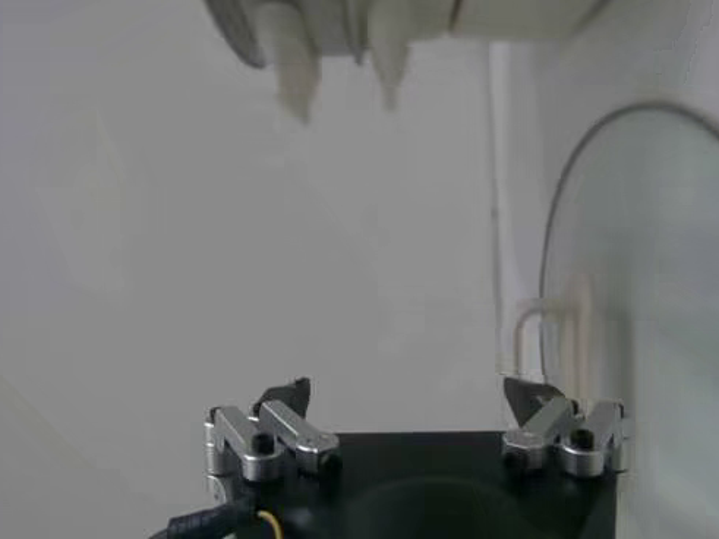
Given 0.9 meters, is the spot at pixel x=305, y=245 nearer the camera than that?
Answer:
yes
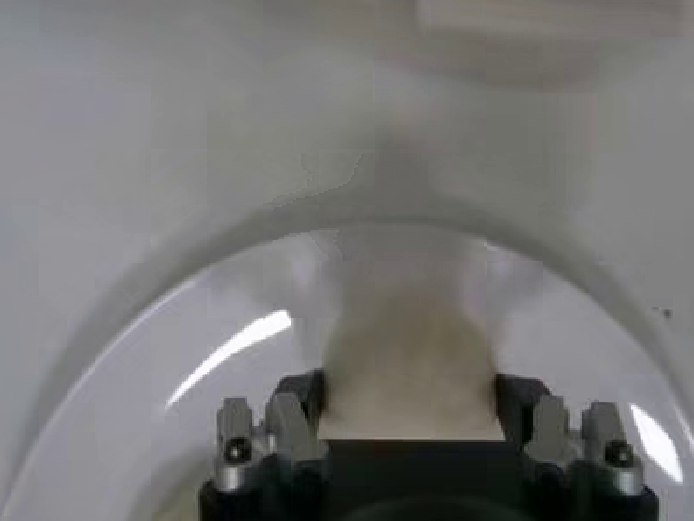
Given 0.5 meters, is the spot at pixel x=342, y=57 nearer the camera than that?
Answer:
yes
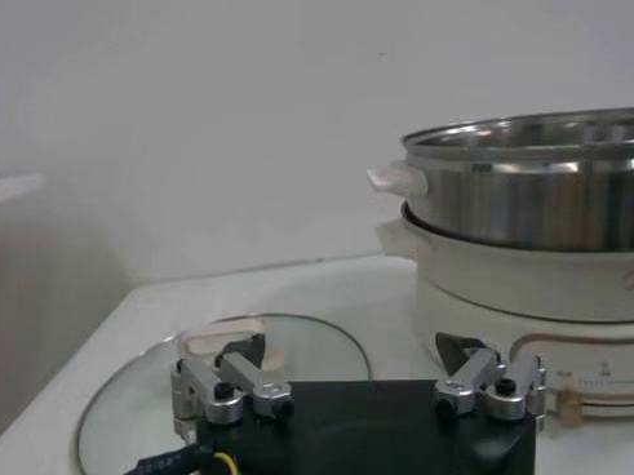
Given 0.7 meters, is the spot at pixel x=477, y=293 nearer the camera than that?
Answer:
yes
